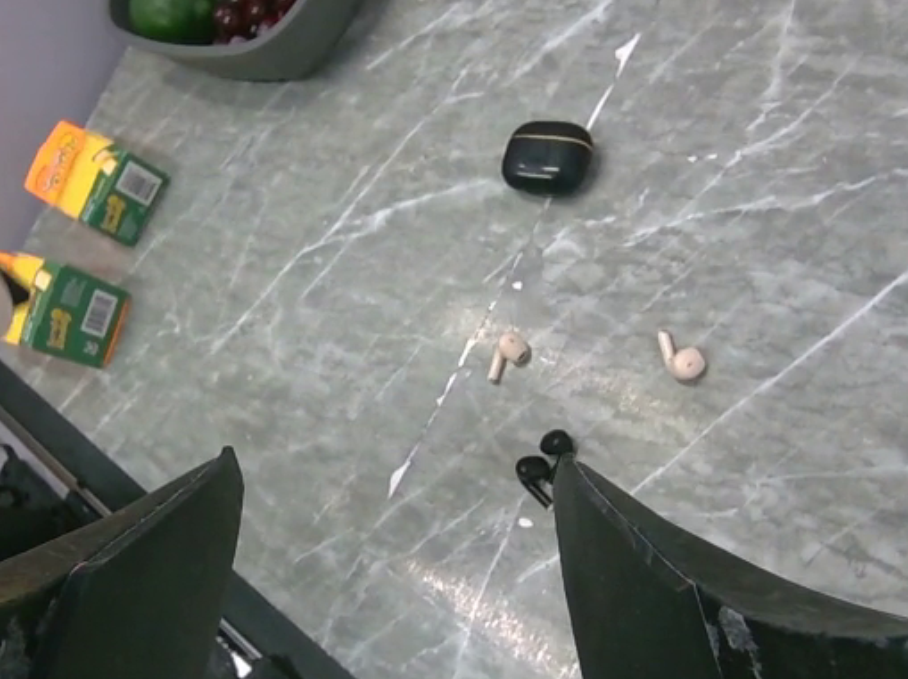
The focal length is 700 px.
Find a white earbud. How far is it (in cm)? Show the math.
Pixel: (685, 364)
Opposite edges: (661, 349), (701, 372)
Apparent size = sqrt((701 - 661)^2 + (372 - 349)^2) = 46 px
True size: about 2.4 cm
Distance = focal length * true size / apparent size = 700 * 2.4 / 46 = 36.5 cm
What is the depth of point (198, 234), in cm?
57.7
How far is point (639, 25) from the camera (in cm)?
43.3
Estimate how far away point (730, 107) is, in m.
0.394
